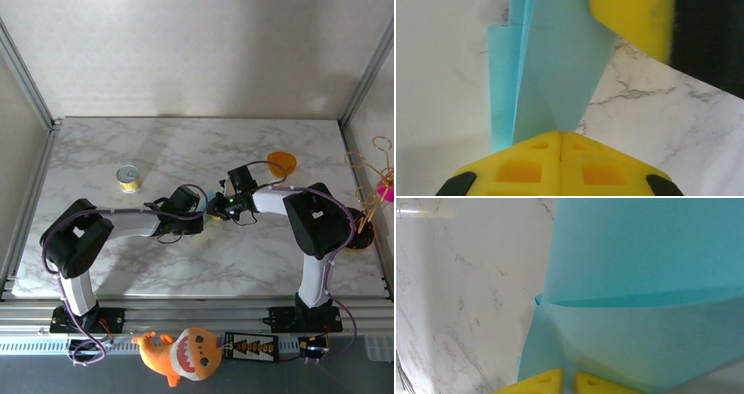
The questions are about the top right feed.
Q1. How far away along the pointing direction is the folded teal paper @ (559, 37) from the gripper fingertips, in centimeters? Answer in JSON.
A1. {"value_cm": 1.7}

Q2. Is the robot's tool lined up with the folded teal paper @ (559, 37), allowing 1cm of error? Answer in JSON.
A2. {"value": false}

